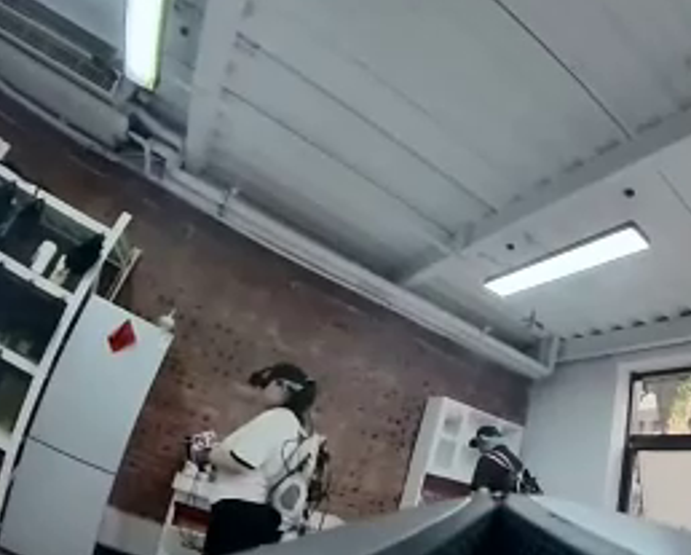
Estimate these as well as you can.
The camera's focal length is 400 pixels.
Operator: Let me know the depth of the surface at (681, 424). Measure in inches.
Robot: 97.8 inches
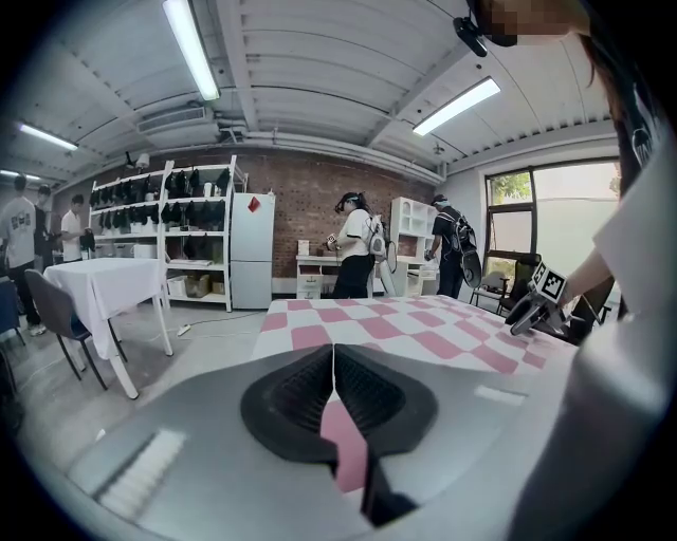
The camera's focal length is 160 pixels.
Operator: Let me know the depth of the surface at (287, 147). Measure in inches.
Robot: 84.1 inches
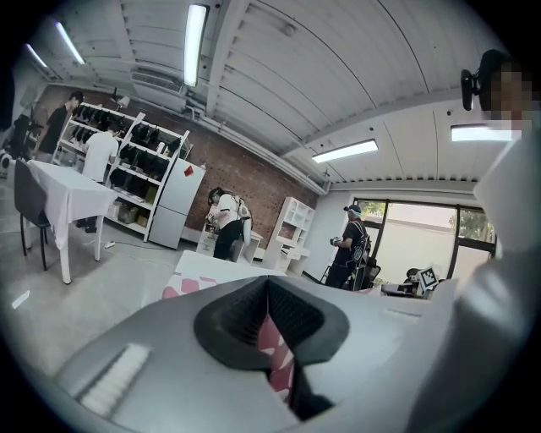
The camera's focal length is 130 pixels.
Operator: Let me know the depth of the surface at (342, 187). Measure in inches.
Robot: 130.8 inches
